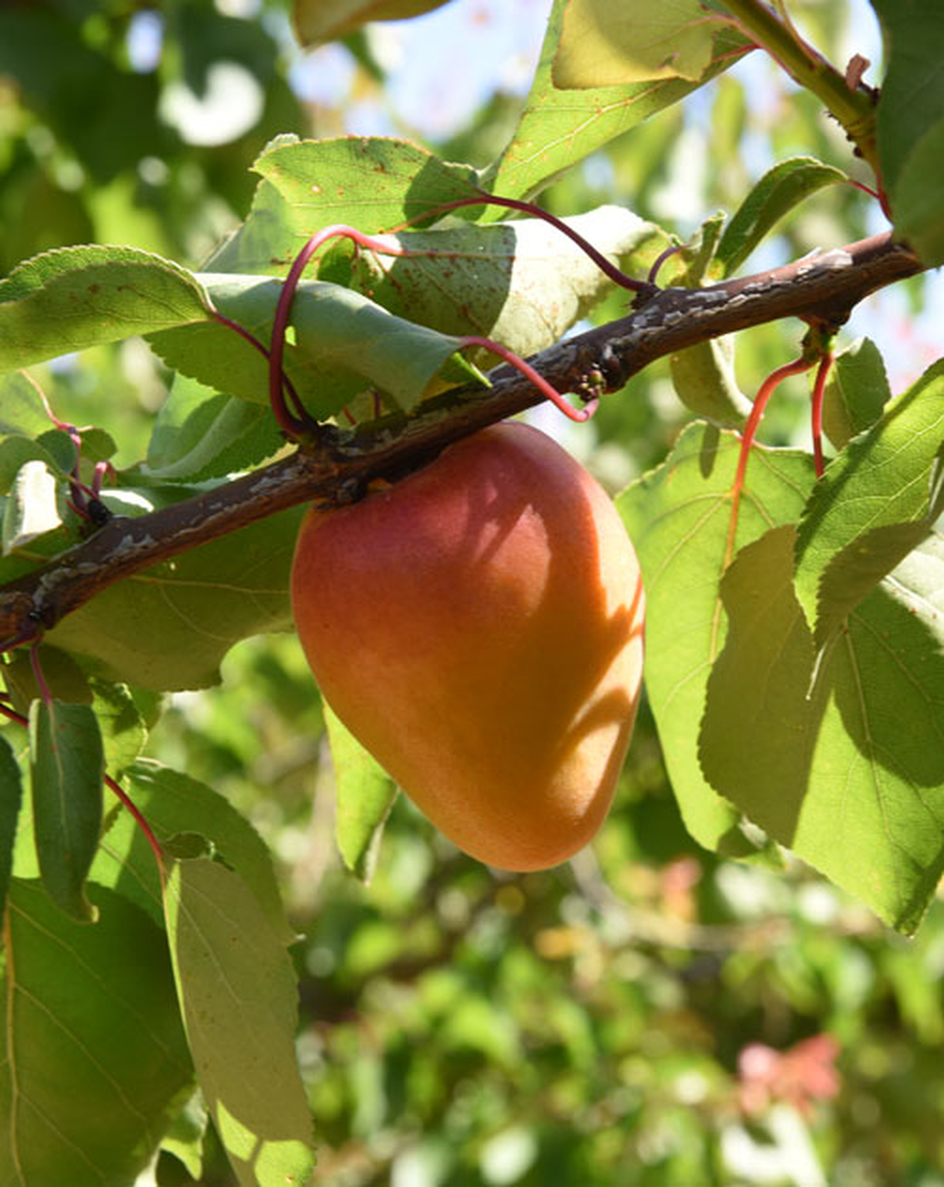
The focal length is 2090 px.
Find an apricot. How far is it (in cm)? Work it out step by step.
Pixel: (482, 640)
Endpoints: (437, 459), (542, 867)
Size in pixels = sqrt((542 - 437)^2 + (867 - 459)^2) = 421 px
Physical size: about 5.2 cm
Distance = focal length * physical size / size in pixels = 2090 * 5.2 / 421 = 25.8 cm
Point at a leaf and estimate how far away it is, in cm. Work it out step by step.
Pixel: (693, 591)
Endpoints: (693, 836), (712, 429)
Size in pixels = sqrt((712 - 693)^2 + (836 - 429)^2) = 407 px
Physical size: about 6.1 cm
Distance = focal length * physical size / size in pixels = 2090 * 6.1 / 407 = 31.3 cm
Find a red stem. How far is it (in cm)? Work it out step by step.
Pixel: (554, 223)
Endpoints: (435, 206), (654, 285)
Size in pixels = sqrt((654 - 435)^2 + (285 - 206)^2) = 233 px
Physical size: about 3.1 cm
Distance = focal length * physical size / size in pixels = 2090 * 3.1 / 233 = 27.8 cm
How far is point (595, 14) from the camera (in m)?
0.26
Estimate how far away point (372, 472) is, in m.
0.26
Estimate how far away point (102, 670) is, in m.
0.28
